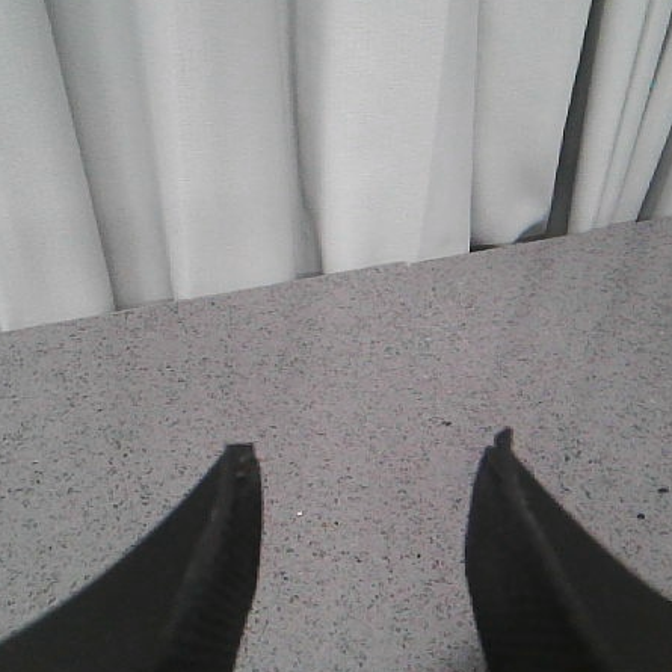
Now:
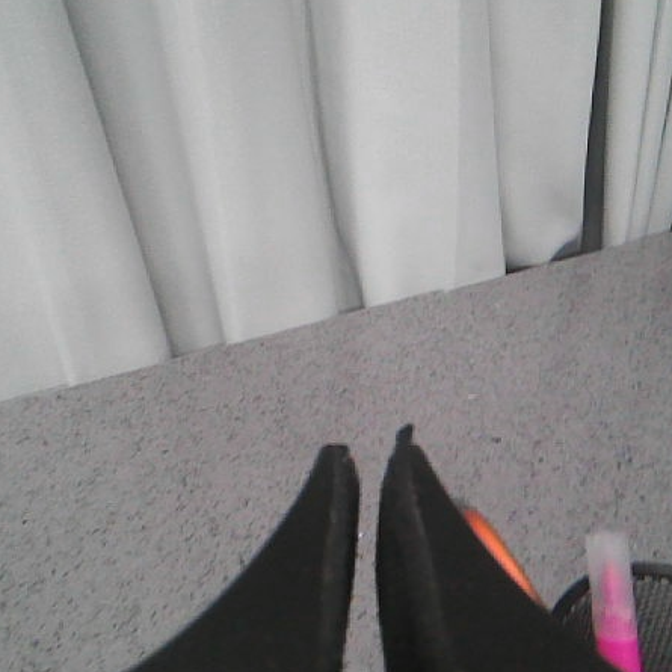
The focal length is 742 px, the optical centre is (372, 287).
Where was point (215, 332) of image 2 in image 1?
[164, 286]
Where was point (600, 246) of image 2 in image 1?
[566, 232]
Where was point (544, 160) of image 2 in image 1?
[520, 138]
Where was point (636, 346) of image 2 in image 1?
[594, 338]
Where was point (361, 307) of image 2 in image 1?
[320, 273]
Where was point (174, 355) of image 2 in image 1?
[118, 307]
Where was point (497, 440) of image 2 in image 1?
[448, 423]
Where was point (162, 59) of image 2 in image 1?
out of view
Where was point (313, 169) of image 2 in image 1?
[281, 125]
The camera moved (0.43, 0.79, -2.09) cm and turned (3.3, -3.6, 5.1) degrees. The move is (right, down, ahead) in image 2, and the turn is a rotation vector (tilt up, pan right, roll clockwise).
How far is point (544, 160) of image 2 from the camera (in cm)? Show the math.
In image 1: (520, 138)
Lens distortion: small
Without the rotation = (520, 138) rotated by (-3.3, 3.6, -5.1) degrees = (555, 166)
Disparity in x = 555 − 544 = 11 px
Pixels from centre = 555 − 372 = 183 px
Depth = (focal length × move right − pixels from centre × move ahead) / disparity = (742 × 0.43 − 183 × (-2.09)) / 11 = (319.06 − (-382.47)) / 11 = 701.53 / 11 = 63.8 cm
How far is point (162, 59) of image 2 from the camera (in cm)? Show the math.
In image 1: out of view, so can't triangulate
Depth ≈ 43.5 cm
